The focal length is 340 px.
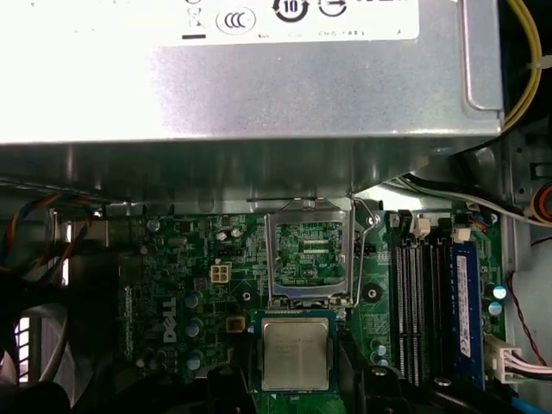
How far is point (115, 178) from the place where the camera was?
11.3 centimetres

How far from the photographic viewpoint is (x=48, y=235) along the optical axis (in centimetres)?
16.0

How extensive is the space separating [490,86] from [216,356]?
19.3 centimetres

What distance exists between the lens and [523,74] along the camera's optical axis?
0.694 feet

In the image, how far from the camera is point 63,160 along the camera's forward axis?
0.08 m

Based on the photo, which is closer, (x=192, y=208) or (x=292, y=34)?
(x=292, y=34)

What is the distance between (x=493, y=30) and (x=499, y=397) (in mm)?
199

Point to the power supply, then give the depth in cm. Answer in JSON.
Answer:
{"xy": [260, 96], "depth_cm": 6.6}

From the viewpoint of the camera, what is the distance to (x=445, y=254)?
0.20 m

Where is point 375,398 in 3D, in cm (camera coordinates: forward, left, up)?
(9.4, -2.8, -5.2)

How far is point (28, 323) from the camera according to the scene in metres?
0.15

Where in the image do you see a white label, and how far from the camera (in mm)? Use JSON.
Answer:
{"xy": [260, 17], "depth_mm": 66}

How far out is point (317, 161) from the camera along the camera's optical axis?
0.299 ft

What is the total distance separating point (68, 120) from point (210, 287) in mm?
153

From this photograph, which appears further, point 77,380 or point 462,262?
point 462,262

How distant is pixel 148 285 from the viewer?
0.20 meters

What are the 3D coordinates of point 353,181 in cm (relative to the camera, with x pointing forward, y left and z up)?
(13.5, -3.0, 1.2)

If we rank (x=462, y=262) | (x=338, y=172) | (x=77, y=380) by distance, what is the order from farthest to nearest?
(x=462, y=262), (x=77, y=380), (x=338, y=172)

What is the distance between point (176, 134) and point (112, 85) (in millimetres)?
16
